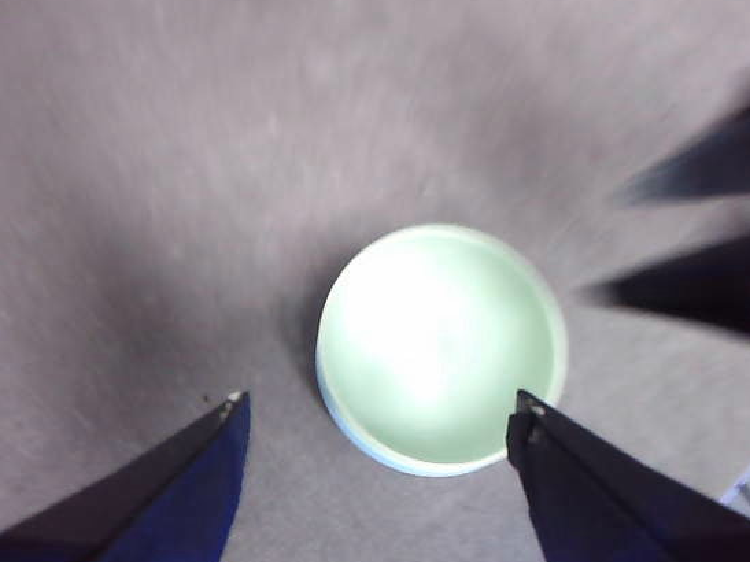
Prompt: Are the gripper fingertips closer than 20 inches to the pale green bowl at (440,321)? Format: JSON
Response: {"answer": true}

